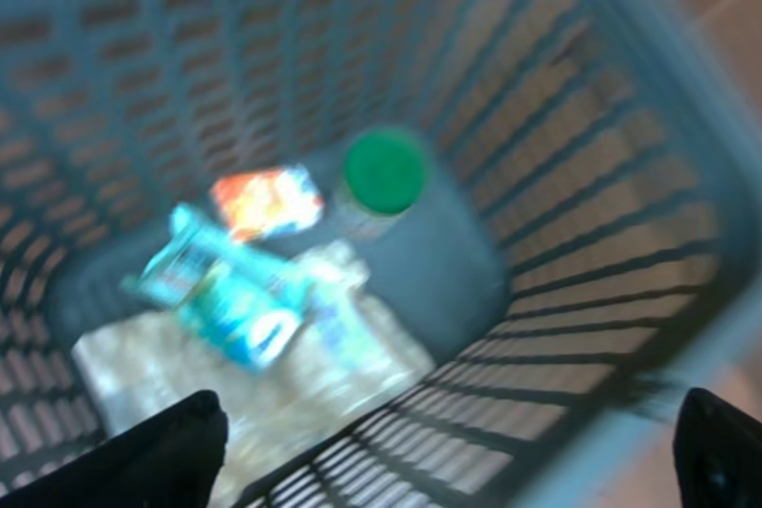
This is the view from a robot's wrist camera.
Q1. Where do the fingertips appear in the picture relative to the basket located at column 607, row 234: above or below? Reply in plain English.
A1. In the picture, the fingertips are below the basket located at column 607, row 234.

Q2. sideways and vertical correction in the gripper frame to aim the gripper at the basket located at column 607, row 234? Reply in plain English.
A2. The gripper should go 13.8 cm right and 6.7 cm down.

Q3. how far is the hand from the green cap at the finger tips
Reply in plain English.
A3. I estimate 30.8 cm.

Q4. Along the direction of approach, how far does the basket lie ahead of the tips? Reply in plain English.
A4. 24.8 cm in the pointing direction.

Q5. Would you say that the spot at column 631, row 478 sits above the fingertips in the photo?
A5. No.

